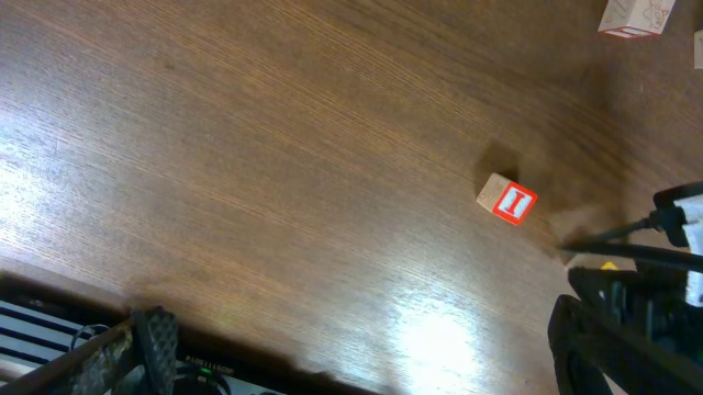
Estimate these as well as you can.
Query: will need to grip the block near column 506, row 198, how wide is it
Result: Just about 4.0 centimeters.
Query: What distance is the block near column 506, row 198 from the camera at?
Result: I'd estimate 29.3 centimeters.
